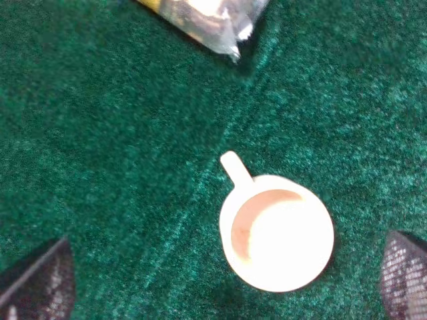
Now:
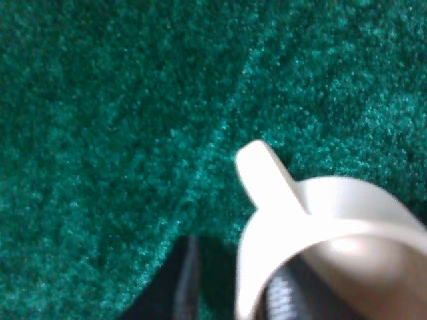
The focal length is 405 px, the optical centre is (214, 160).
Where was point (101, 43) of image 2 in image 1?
[154, 117]
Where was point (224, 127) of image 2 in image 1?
[213, 160]
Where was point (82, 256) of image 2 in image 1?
[133, 230]
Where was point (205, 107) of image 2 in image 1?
[204, 150]
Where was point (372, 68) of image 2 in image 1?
[289, 133]
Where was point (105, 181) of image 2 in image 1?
[149, 188]
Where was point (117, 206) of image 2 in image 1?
[155, 202]
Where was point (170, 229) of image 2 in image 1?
[183, 216]
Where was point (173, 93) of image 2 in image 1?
[188, 142]
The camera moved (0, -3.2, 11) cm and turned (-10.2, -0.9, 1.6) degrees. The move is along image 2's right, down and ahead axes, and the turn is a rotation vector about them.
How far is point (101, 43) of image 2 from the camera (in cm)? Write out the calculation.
Same point in image 1: (154, 117)
Lens distortion: small
Corrected for the turn = (154, 117) rotated by (10.2, 0.9, -1.6) degrees = (156, 44)
Shift in x = 156 - 101 = 55 px
Pixels from centre = 156 - 214 = -58 px
Depth = (focal length × move right - pixels from centre × move ahead) / shift = (405 × 0 - (-58) × 11) / 55 = (0 - (-638)) / 55 = 638 / 55 = 11.6 cm
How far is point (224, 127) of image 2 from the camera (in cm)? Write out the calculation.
Same point in image 1: (213, 160)
Lens distortion: small
Corrected for the turn = (213, 160) rotated by (10.2, 0.9, -1.6) degrees = (218, 87)
Shift in y = 87 - 127 = -40 px
Pixels from centre = 87 - 160 = -73 px
Depth = (focal length × move down - pixels from centre × move ahead) / shift = (405 × (-3.2) - (-73) × 11) / (-40) = (-1296 - (-803)) / (-40) = -493 / (-40) = 12.3 cm
